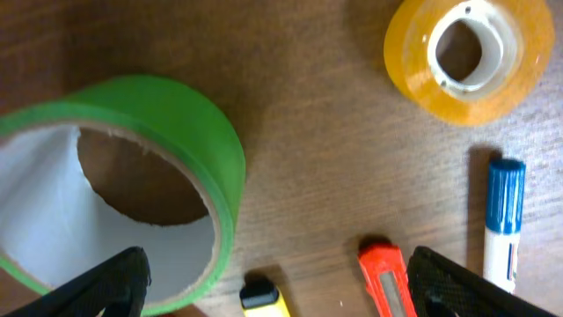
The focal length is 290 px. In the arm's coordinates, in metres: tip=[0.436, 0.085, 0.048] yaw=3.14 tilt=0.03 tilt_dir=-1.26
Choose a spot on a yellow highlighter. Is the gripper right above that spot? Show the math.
Yellow highlighter: at (262, 302)
Going straight down, the gripper lands at: (281, 179)
Error right in the picture ≈ -0.011 m
Error up in the picture ≈ -0.076 m
Picture right, in the arm's axes = (cos(yaw), sin(yaw)) = (cos(3.14), sin(3.14)) = (-1.000, 0.002)
Picture up, in the arm's axes = (-sin(yaw), cos(yaw)) = (-0.002, -1.000)
Move = error right × picture right + error up × picture up = -0.011 × (-1.000, 0.002) + (-0.076) × (-0.002, -1.000) = (0.011, 0.076) m
New position = tip + move = (0.436, 0.085) + (0.011, 0.076) = (0.447, 0.161) m
Length of the move = √(0.011² + 0.076²) = 0.077 m
Lined up (within 0.02 m)? 0.077 ≥ 0.02, so no
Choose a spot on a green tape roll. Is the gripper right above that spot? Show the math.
Green tape roll: at (143, 106)
Going straight down, the gripper lands at: (281, 179)
Error right in the picture ≈ -0.043 m
Error up in the picture ≈ 0.048 m
Picture right, in the arm's axes = (cos(yaw), sin(yaw)) = (cos(3.14), sin(3.14)) = (-1.000, 0.002)
Picture up, in the arm's axes = (-sin(yaw), cos(yaw)) = (-0.002, -1.000)
Move = error right × picture right + error up × picture up = -0.043 × (-1.000, 0.002) + 0.048 × (-0.002, -1.000) = (0.043, -0.048) m
New position = tip + move = (0.436, 0.085) + (0.043, -0.048) = (0.479, 0.037) m
Length of the move = √(0.043² + (-0.048)²) = 0.064 m
Lined up (within 0.02 m)? 0.064 ≥ 0.02, so no
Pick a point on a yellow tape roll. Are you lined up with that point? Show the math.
Yellow tape roll: at (511, 23)
Going straight down, the gripper lands at: (281, 179)
Error right in the picture ≈ 0.083 m
Error up in the picture ≈ 0.073 m
Picture right, in the arm's axes = (cos(yaw), sin(yaw)) = (cos(3.14), sin(3.14)) = (-1.000, 0.002)
Picture up, in the arm's axes = (-sin(yaw), cos(yaw)) = (-0.002, -1.000)
Move = error right × picture right + error up × picture up = 0.083 × (-1.000, 0.002) + 0.073 × (-0.002, -1.000) = (-0.083, -0.073) m
New position = tip + move = (0.436, 0.085) + (-0.083, -0.073) = (0.353, 0.012) m
Length of the move = √((-0.083)² + (-0.073)²) = 0.111 m
Lined up (within 0.02 m)? 0.111 ≥ 0.02, so no
